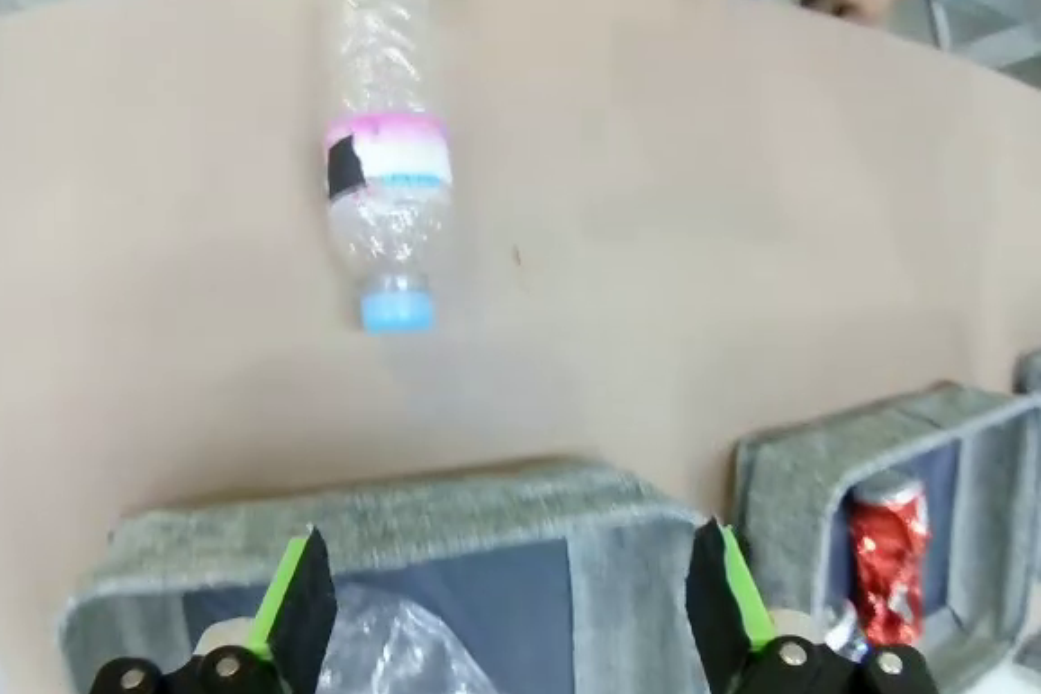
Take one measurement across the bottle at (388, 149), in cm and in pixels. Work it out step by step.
Real size ≈ 5.2 cm
Endpoints: (328, 152), (447, 148)
Size in the image = √((447 - 328)² + (152 - 148)²) = 119 px
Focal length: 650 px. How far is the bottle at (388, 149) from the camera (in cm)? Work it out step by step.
Depth = focal length × real size / size in the image = 650 × 5.2 / 119 = 28.4 cm
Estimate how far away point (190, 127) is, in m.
0.288
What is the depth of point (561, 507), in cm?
26.6
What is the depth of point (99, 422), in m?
0.285
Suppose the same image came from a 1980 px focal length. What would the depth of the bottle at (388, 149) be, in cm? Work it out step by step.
Depth = focal length × real size / size in the image = 1980 × 5.2 / 119 = 86.5 cm
